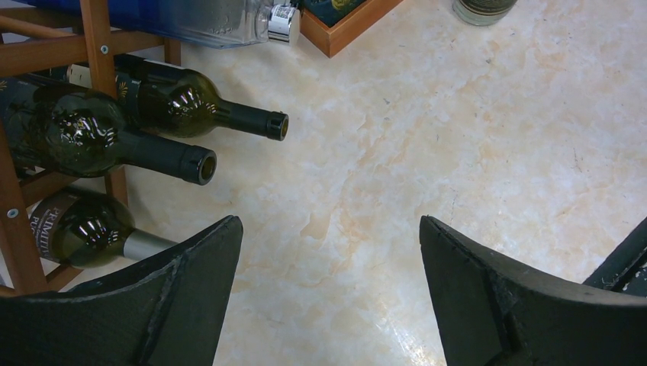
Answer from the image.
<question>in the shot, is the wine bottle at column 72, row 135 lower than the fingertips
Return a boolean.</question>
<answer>False.</answer>
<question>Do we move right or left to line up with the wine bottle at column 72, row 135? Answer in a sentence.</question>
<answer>Relative to my fingers, the wine bottle at column 72, row 135 is on my left.</answer>
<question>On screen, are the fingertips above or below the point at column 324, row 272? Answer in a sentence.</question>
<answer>The fingertips appear above the point at column 324, row 272 in the photo.</answer>
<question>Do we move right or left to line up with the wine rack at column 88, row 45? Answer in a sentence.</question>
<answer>Relative to my fingers, the wine rack at column 88, row 45 is on my left.</answer>
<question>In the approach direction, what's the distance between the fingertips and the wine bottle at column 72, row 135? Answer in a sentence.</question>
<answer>Ignoring sideways offset, the wine bottle at column 72, row 135 is ahead of the fingertips along the gripper's axis by 10.7 cm.</answer>
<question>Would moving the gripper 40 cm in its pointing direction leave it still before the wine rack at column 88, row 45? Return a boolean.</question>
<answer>False</answer>
